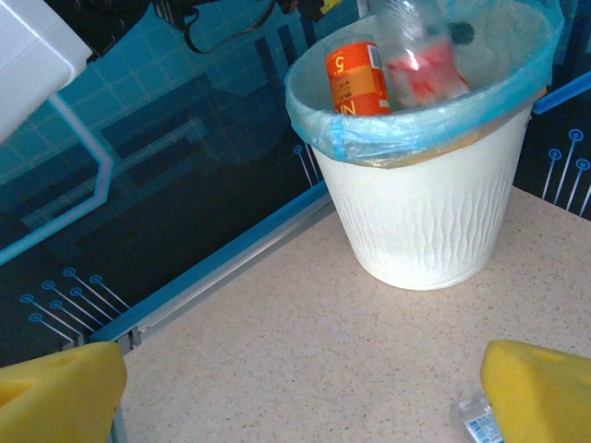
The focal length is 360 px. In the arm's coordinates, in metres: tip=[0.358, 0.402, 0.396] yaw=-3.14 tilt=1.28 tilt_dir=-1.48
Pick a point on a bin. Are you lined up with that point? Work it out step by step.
Bin: pixel (434, 231)
Spot straight below the gripper: below the picture
Gap right in the picture ≈ 0.093 m
Gap up in the picture ≈ 0.247 m
Picture right, in the arm's axes = (cos(yaw), sin(yaw)) = (cos(-3.14), sin(-3.14)) = (-1.000, -0.002)
Picture up, in the arm's axes = (-sin(yaw), cos(yaw)) = (0.002, -1.000)
Move = gap right × picture right + gap up × picture up = 0.093 × (-1.000, -0.002) + 0.247 × (0.002, -1.000) = (-0.093, -0.247) m
New position = tip + move = (0.358, 0.402) + (-0.093, -0.247) = (0.265, 0.155) m
Distance to move = √((-0.093)² + (-0.247)²) = 0.264 m
Lined up (within 0.02 m)? 0.264 ≥ 0.02, so no
